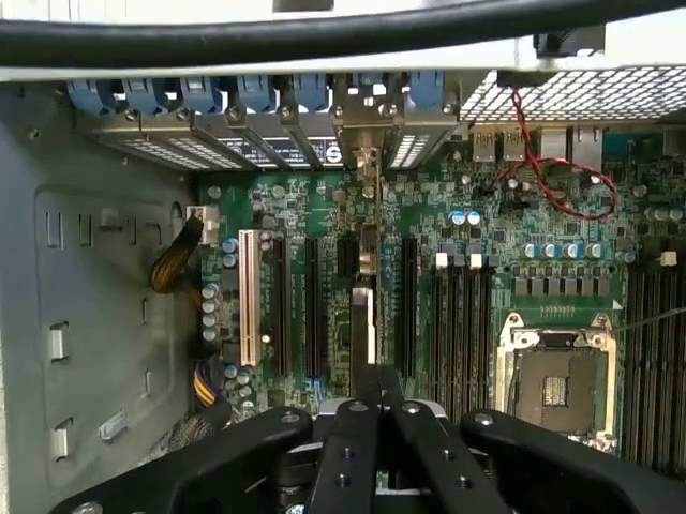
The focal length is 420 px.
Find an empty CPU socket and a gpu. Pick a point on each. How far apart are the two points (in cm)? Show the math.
Empty CPU socket: at (557, 386), depth ≈ 26.9 cm
Gpu: at (364, 312), depth ≈ 20.0 cm
Offset in the image plane ≈ 14.0 cm
Depth offset = 26.9 - 20.0 = 6.9 cm
Straight-line distance = sqrt(offset in the image plane^2 + depth offset^2) = sqrt(14.0^2 + 6.9^2) = 15.6 cm
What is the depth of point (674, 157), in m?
0.261
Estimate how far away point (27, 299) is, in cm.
14.4
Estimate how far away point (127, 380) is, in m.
0.206
